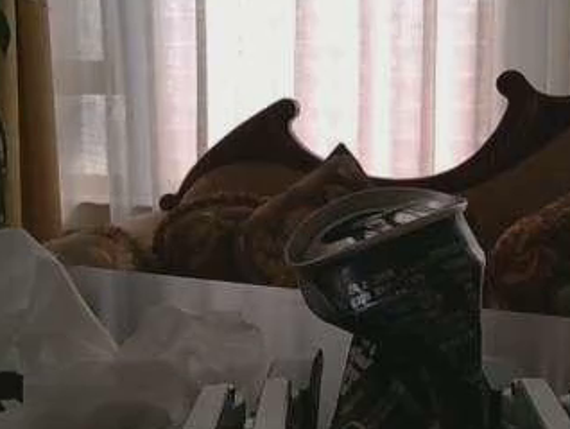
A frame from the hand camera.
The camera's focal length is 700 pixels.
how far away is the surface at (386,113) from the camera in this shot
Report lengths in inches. The camera is 87.4 inches from the surface at (386,113).
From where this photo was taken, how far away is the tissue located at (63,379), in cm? Close to 23.7 centimeters.
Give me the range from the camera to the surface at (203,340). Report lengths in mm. Maybe 265 millimeters.
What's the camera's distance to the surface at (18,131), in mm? Around 2578 millimeters.
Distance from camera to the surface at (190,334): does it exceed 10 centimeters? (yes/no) Yes
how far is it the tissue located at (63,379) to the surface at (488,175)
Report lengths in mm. ~1434 millimeters
